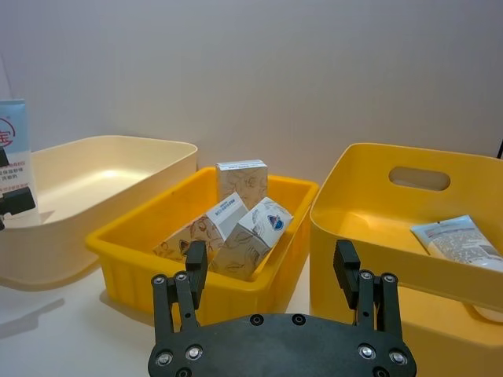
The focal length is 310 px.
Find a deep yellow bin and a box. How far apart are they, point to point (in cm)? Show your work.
Deep yellow bin: pixel (360, 207), depth ~ 48.4 cm
Box: pixel (257, 232), depth ~ 24.7 cm
Offset in the image plane ~ 16.5 cm
Depth offset = 48.4 - 24.7 = 23.7 cm
Straight-line distance = sqrt(offset in the image plane**2 + depth offset**2) = sqrt(16.5**2 + 23.7**2) = 28.9 cm
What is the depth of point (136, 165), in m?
0.627
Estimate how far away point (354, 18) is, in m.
0.406
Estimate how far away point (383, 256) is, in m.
0.198
